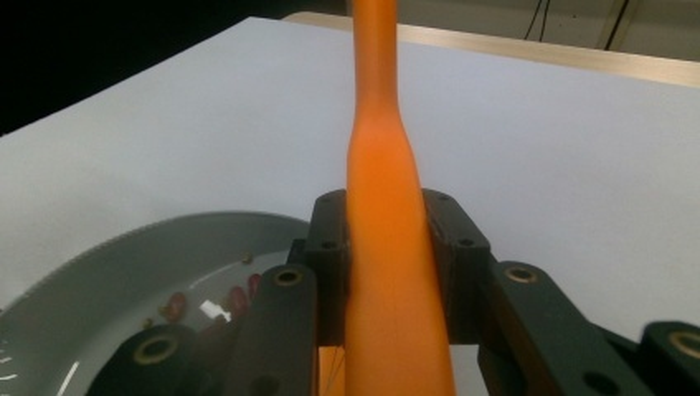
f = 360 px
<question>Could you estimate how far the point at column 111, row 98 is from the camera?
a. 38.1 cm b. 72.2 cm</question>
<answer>a</answer>
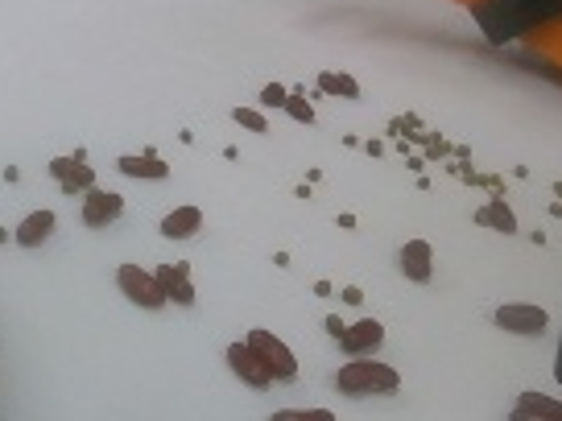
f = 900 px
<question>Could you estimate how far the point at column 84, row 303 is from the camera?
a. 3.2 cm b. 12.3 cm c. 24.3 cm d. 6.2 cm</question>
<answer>c</answer>
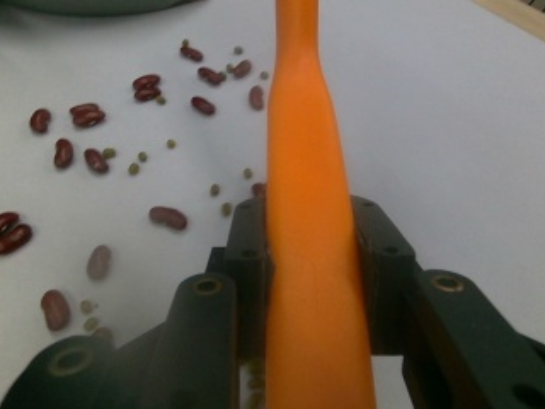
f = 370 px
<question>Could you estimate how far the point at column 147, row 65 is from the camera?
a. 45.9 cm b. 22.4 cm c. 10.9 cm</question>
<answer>b</answer>
